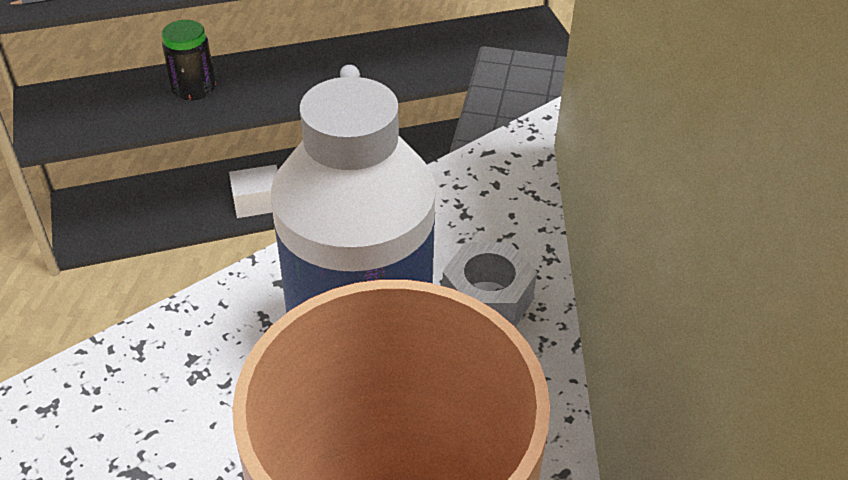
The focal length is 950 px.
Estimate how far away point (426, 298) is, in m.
0.246
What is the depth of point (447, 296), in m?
0.243
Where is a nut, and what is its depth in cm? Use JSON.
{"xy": [493, 270], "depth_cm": 38.6}
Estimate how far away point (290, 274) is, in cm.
32.1
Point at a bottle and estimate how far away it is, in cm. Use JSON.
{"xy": [351, 195], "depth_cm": 29.4}
